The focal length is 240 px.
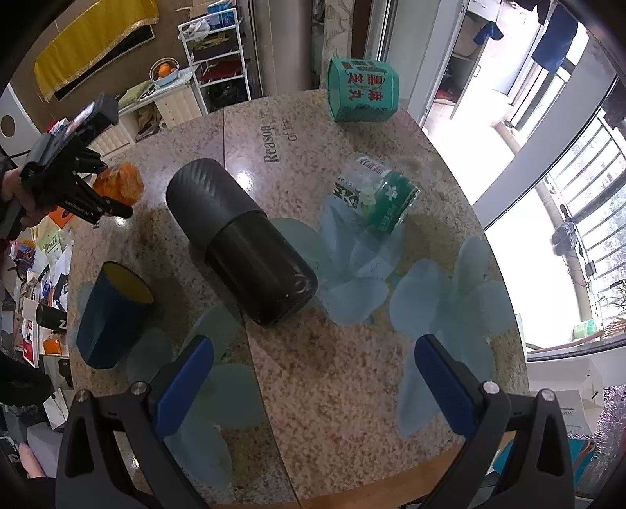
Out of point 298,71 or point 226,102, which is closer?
point 298,71

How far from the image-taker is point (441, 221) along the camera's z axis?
0.274m

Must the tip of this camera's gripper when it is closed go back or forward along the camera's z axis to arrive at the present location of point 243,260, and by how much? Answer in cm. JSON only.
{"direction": "forward", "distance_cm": 5.4}

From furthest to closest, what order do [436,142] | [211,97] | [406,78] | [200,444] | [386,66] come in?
[436,142], [211,97], [406,78], [386,66], [200,444]

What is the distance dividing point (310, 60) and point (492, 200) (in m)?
1.354

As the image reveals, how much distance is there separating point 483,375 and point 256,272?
27.4cm

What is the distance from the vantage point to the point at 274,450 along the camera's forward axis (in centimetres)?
18.8

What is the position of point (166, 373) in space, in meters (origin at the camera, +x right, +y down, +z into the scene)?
(-0.058, 0.042, 0.074)

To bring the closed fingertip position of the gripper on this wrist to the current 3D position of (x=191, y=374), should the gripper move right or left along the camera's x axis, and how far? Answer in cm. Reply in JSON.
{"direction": "left", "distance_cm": 5.4}

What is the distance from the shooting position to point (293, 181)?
289mm

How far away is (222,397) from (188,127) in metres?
0.426

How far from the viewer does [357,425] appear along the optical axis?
0.651 feet

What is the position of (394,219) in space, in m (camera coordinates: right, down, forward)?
(0.076, -0.046, 0.220)

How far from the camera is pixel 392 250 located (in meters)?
0.260

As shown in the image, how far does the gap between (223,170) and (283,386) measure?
0.739ft

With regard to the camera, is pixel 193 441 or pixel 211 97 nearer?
pixel 193 441

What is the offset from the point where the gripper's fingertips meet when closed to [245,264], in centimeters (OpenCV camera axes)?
(-5.6, -3.8, 5.4)

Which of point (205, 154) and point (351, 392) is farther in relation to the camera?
point (205, 154)

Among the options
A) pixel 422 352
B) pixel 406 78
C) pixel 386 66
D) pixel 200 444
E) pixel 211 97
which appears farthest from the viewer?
pixel 211 97

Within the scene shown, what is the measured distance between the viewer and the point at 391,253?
258 millimetres

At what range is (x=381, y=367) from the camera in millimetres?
218

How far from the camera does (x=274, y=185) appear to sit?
0.941ft

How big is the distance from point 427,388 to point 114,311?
12.92 inches

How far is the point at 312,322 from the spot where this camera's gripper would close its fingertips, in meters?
0.105

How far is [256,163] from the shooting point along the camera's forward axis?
0.982 feet

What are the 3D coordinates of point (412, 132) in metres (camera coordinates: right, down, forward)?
(0.162, -0.223, 0.330)

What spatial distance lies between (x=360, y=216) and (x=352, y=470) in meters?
0.285
